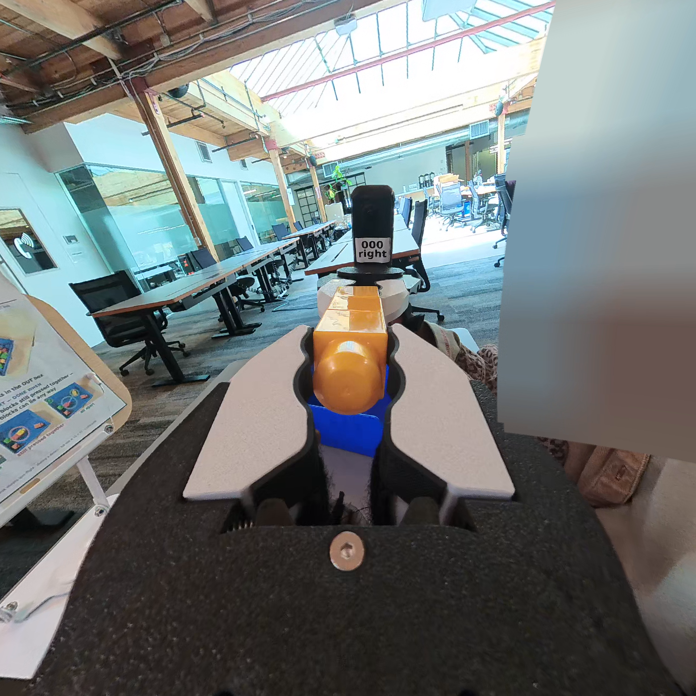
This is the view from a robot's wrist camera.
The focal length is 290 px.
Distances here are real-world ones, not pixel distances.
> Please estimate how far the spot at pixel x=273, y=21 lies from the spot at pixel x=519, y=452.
~484.4 centimeters
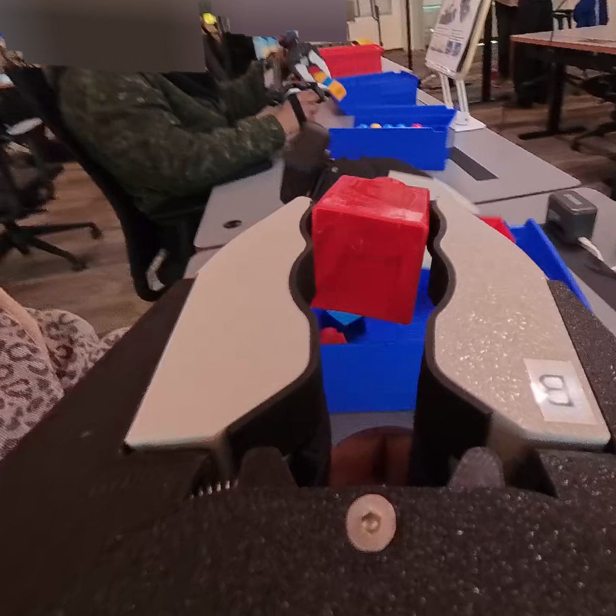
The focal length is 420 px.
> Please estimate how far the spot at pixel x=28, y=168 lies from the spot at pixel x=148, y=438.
~260.2 centimeters
